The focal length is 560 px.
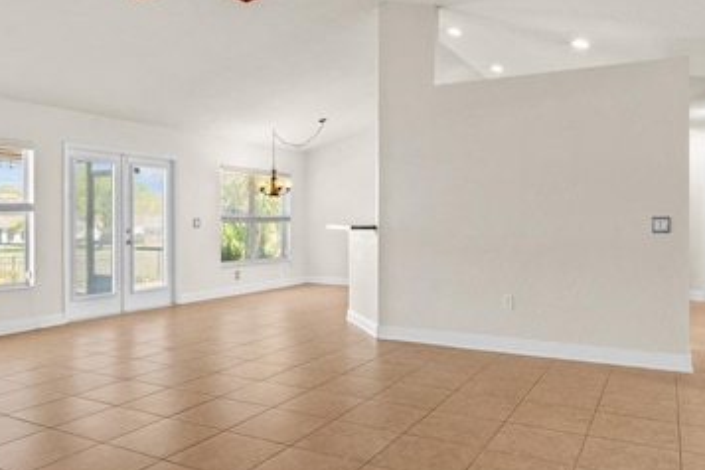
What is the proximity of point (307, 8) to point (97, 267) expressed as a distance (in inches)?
168

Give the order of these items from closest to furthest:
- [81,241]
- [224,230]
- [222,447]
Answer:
[222,447] < [81,241] < [224,230]

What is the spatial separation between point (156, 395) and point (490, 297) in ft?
9.86

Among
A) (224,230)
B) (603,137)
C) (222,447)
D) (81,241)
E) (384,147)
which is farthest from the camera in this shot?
(224,230)

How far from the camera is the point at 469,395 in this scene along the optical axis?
395 cm

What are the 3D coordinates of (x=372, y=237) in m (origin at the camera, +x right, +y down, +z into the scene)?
(0.22, 0.03, 6.11)

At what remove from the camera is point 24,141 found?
6226 millimetres

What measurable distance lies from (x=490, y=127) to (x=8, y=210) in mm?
5144

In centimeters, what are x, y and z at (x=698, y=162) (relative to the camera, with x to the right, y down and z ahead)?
(523, -110, 843)

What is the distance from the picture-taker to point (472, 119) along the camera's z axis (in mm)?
5268

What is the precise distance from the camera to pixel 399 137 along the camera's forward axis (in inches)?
220

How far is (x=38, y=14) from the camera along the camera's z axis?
4507 mm

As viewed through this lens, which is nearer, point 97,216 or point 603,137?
point 603,137

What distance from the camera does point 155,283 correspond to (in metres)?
8.04

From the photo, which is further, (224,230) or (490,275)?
(224,230)

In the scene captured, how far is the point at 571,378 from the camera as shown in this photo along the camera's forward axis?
4.36 metres

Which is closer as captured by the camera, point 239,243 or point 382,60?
point 382,60

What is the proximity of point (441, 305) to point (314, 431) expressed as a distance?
2.50m

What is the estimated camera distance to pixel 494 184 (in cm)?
520

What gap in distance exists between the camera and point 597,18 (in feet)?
15.4

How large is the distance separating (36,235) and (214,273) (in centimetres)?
293

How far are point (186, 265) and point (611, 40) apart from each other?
625 centimetres

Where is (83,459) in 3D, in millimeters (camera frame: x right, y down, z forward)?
(-1390, 1159, 2943)
